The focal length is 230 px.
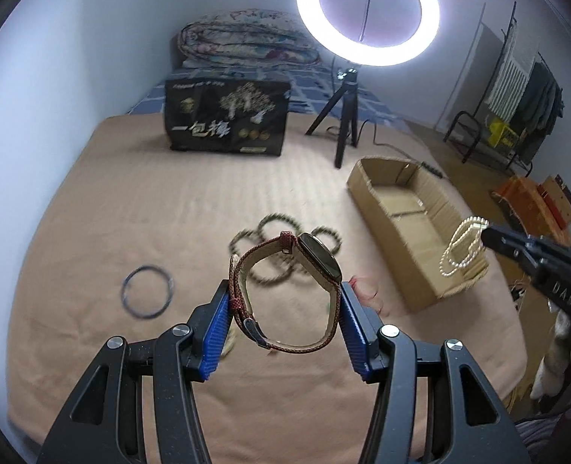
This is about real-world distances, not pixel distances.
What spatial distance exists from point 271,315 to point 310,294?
0.181ft

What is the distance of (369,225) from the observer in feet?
1.139

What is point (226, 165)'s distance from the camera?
1.317ft

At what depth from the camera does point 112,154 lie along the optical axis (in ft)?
1.239

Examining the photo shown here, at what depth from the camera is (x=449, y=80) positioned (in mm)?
1340

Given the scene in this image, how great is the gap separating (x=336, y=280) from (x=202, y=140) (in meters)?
0.397

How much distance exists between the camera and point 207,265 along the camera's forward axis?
0.279 metres

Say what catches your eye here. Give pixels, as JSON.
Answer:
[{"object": "dark thin bangle", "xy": [146, 293]}]

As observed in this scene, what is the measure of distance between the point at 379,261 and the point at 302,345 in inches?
6.63

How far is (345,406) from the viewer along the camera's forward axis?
0.650ft

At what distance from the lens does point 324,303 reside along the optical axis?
273 millimetres

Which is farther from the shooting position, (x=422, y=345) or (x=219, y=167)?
(x=219, y=167)

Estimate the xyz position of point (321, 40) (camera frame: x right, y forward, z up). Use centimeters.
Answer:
(6.2, 29.0, 32.5)

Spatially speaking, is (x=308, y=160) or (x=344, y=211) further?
(x=308, y=160)

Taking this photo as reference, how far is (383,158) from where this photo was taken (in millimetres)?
381

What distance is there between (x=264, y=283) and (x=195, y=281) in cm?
8.6

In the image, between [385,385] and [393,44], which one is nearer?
[385,385]

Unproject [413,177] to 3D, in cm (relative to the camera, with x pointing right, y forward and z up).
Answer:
(26.8, 42.2, 11.4)
